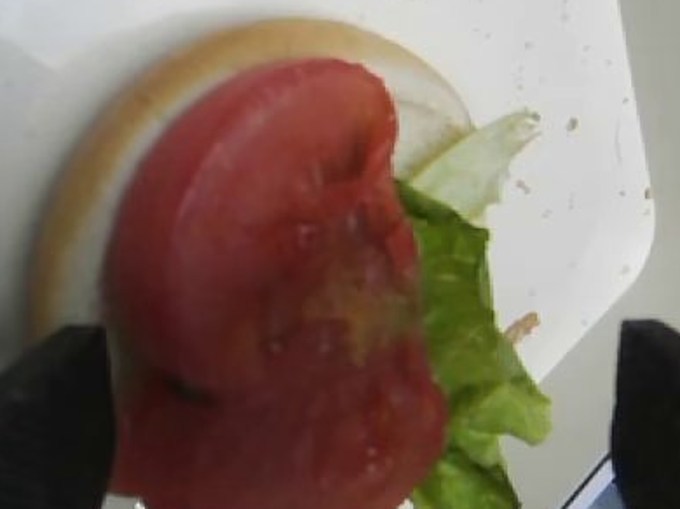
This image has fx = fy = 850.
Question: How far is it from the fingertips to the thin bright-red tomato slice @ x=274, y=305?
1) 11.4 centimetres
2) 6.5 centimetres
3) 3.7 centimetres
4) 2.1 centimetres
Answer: 4

